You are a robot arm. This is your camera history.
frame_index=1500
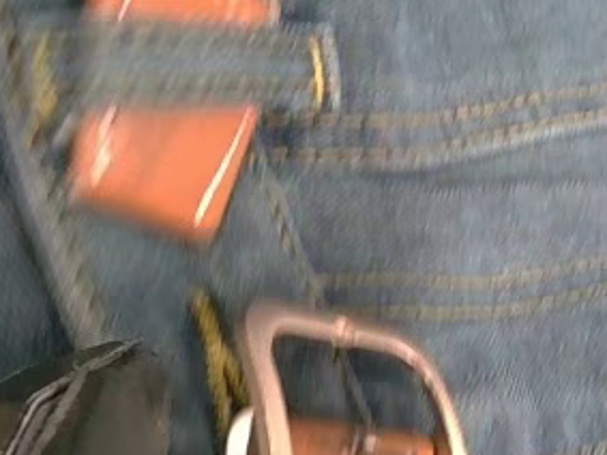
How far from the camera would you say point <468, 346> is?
148 millimetres.
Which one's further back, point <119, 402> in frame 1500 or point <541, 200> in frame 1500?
Point <541, 200> in frame 1500.
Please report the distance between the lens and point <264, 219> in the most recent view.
131 millimetres.
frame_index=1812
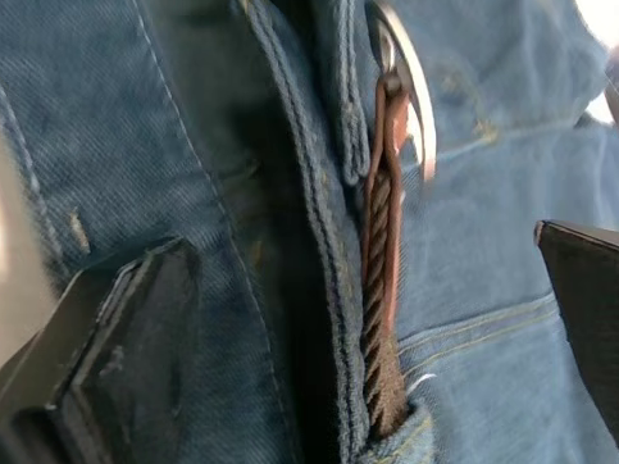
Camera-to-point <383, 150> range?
110 millimetres.
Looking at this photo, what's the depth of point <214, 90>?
116 millimetres.
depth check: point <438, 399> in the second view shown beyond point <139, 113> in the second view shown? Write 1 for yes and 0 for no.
1
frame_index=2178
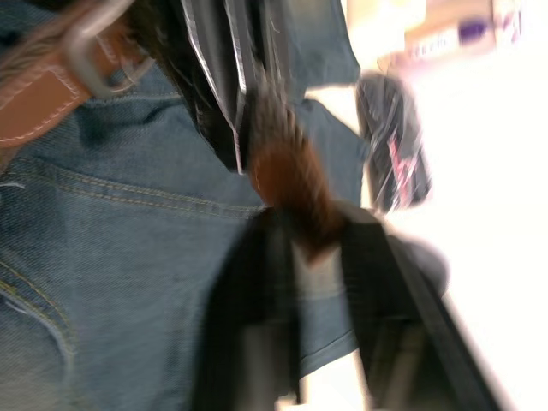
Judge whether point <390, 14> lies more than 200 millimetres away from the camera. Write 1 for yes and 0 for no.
1
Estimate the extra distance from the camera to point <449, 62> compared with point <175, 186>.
292 millimetres.
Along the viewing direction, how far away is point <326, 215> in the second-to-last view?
105 millimetres.
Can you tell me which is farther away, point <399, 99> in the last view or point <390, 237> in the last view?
Point <399, 99> in the last view.
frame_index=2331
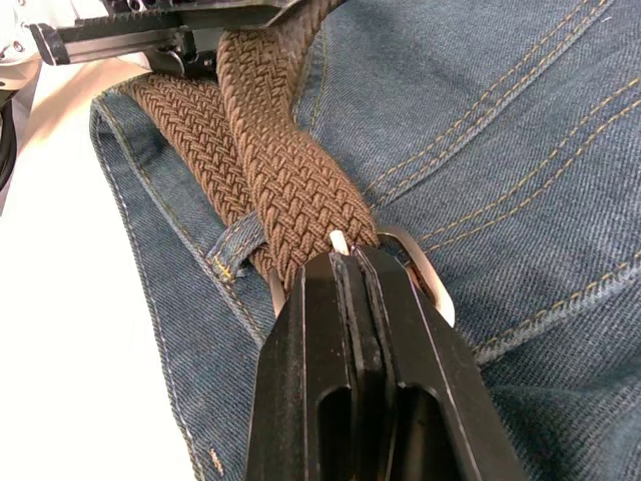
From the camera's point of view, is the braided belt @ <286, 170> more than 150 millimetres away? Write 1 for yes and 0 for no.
0
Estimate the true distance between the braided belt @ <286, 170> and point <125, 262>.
98 millimetres.
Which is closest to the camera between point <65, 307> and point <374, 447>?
Point <374, 447>.
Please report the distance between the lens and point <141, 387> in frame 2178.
178 millimetres.
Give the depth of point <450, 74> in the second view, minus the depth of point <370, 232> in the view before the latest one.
144 millimetres.
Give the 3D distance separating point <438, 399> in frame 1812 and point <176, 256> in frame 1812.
102 millimetres.
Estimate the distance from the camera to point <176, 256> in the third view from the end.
87 millimetres.
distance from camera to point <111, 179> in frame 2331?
184 millimetres.
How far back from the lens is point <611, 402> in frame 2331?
71 millimetres.
